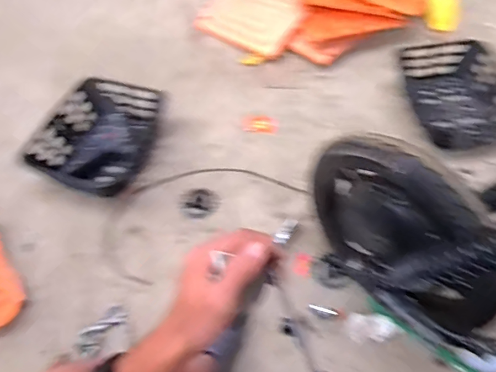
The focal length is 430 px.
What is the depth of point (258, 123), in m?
1.218
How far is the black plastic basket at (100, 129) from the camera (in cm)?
111.8
